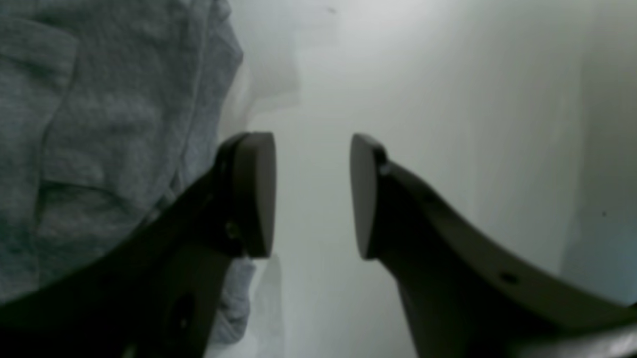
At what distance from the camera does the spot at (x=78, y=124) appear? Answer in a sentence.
In this image, the depth of the spot at (x=78, y=124) is roughly 16.3 centimeters.
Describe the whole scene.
A piece of grey fabric lies in folds along the left side of a plain, pale surface. Two dark gripper fingers reach in from the bottom of the view, with an open gap between them. The right part of the surface is bare, and there is a darker area at the lower right edge.
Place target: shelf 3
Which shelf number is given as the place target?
Shelf 3
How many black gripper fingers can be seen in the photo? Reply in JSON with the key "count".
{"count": 2}
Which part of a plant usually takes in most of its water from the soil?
The roots take in most of a plant's water.
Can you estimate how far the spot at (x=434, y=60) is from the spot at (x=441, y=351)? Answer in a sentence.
In the real scene, the spot at (x=441, y=351) and the spot at (x=434, y=60) are separated by 24.0 centimeters, point to point.
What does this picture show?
It shows a robot gripper's dark jaws over a pale surface, with a crumpled grey cloth on the left.
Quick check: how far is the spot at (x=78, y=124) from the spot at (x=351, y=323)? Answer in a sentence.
The real-world distance between the spot at (x=78, y=124) and the spot at (x=351, y=323) is approximately 23.1 centimeters.
